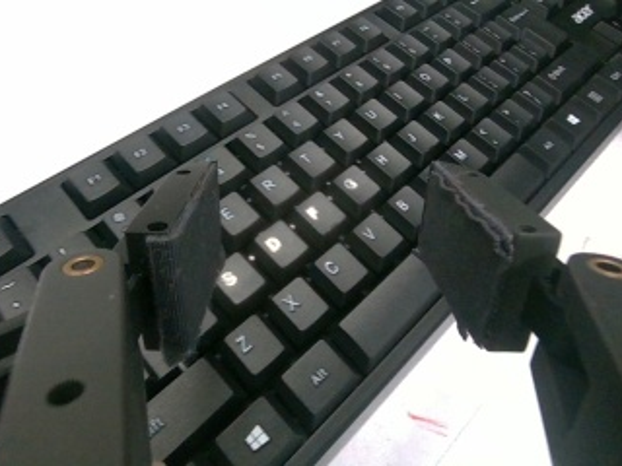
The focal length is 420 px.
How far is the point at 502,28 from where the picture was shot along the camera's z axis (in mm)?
218

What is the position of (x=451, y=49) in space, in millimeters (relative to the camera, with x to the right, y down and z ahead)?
(68, -90, 208)

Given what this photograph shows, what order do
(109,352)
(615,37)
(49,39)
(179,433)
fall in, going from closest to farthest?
(109,352)
(179,433)
(49,39)
(615,37)

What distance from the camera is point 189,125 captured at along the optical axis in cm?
15.8

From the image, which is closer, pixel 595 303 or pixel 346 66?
pixel 595 303

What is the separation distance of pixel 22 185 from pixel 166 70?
85 millimetres

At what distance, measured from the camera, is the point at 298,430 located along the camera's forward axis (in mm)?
117

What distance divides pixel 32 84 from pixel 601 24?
297 millimetres

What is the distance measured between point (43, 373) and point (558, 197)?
0.676ft

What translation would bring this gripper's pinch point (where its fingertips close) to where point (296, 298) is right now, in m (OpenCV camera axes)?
(-0.005, 0.025, 0.024)

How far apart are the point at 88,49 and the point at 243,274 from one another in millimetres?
153

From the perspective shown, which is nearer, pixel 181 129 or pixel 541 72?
pixel 181 129

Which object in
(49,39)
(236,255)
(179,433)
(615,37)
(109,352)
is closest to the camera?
(109,352)

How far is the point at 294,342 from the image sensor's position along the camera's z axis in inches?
5.05

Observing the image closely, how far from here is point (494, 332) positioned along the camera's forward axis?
8.3 centimetres

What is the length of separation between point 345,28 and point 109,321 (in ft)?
0.609

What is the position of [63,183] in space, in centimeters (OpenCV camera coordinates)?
(-8.6, -1.7, 14.1)

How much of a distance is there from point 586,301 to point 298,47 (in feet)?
0.549

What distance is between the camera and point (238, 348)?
12.1 centimetres

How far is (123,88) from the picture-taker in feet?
0.631

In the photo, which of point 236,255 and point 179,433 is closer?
point 179,433

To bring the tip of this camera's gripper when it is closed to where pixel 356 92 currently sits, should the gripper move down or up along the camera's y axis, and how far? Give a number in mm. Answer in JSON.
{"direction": "up", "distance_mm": 55}

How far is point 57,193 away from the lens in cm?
14.0

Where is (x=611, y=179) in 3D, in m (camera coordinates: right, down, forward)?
(0.142, -0.025, 0.205)

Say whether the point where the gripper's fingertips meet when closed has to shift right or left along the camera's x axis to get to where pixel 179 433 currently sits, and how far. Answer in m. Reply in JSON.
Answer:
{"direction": "left", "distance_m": 0.035}

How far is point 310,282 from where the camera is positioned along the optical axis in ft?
0.455

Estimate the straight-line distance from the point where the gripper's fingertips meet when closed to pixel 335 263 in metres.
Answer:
0.036
